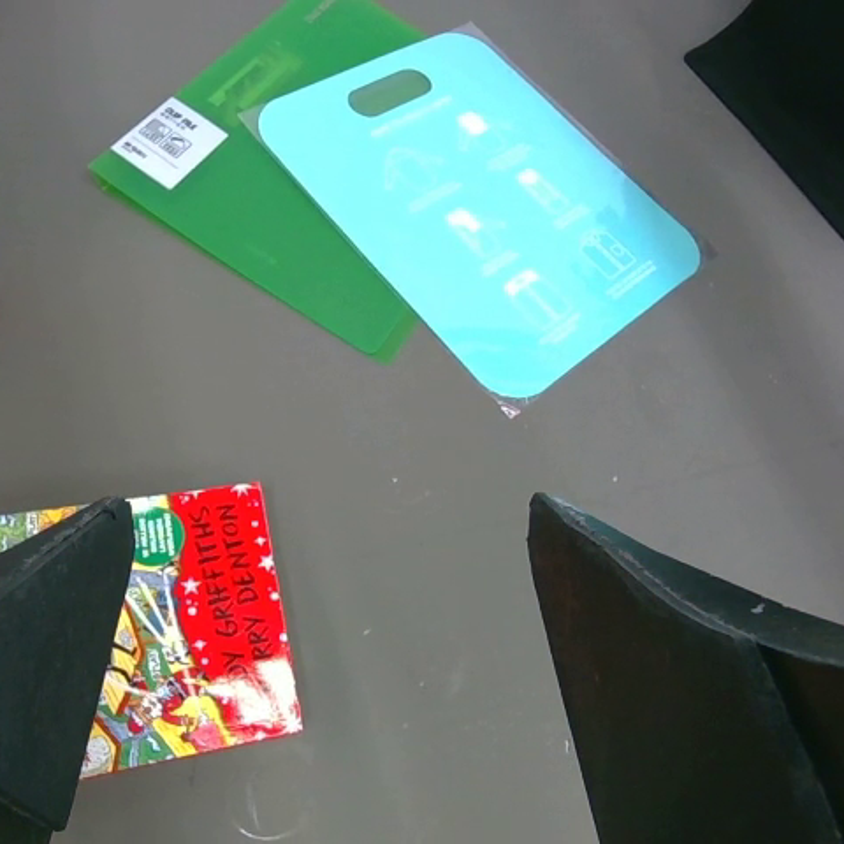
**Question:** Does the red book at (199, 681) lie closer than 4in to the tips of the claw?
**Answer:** no

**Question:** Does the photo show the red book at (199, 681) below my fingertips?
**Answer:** yes

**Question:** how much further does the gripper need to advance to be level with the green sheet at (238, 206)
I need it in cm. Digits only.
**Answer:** 35.1

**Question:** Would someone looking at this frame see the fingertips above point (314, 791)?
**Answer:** yes

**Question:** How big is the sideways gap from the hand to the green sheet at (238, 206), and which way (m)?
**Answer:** left: 0.065

